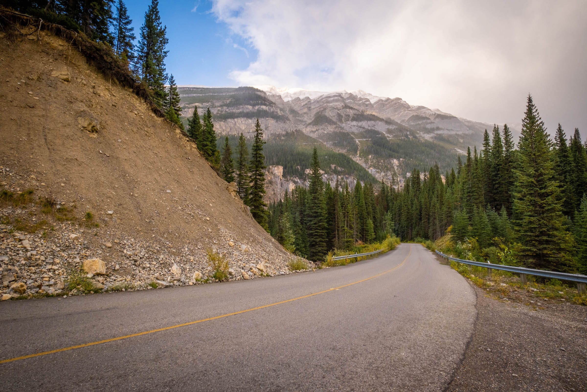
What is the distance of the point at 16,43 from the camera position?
1236cm

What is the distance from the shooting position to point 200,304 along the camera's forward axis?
618 cm

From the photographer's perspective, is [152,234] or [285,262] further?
[285,262]

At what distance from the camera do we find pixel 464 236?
130 ft

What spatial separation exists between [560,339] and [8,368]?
334 inches

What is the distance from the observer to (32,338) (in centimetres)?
384

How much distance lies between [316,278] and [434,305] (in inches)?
208

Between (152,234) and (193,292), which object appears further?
(152,234)

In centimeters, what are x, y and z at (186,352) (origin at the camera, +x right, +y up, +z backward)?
(-164, -238, -360)

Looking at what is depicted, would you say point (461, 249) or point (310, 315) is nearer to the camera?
point (310, 315)

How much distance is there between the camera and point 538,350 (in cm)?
389

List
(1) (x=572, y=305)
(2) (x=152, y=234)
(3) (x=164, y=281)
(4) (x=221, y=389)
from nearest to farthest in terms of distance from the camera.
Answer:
(4) (x=221, y=389)
(1) (x=572, y=305)
(3) (x=164, y=281)
(2) (x=152, y=234)

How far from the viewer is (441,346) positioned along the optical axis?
4.08 metres

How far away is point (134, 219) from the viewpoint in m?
10.9

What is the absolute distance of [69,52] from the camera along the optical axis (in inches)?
548

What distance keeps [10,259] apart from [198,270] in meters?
5.48

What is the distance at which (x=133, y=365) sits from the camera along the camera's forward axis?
3176 millimetres

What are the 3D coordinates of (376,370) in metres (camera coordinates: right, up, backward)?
(1.15, -2.40, -3.26)

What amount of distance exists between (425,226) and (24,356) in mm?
85553

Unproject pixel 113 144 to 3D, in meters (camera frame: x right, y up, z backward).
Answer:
(-10.19, 2.88, -13.34)

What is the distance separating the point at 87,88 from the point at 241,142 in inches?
787

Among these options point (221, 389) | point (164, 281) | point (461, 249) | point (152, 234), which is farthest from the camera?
point (461, 249)

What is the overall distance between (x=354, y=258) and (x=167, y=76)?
30.0 meters
